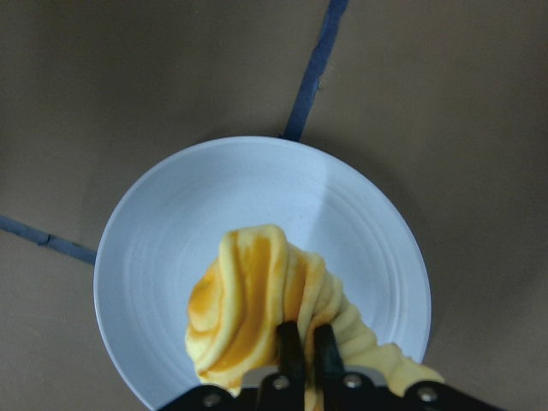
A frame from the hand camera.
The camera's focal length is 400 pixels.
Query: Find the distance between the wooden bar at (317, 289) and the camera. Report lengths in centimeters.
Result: Not visible.
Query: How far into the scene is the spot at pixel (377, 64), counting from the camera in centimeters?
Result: 22.2 cm.
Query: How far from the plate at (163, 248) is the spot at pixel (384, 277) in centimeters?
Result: 13.9 cm.
